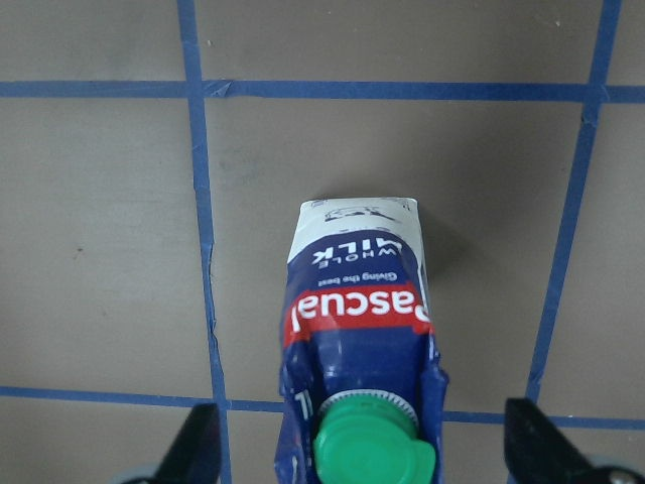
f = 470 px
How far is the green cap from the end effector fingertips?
Approximately 2.7 cm

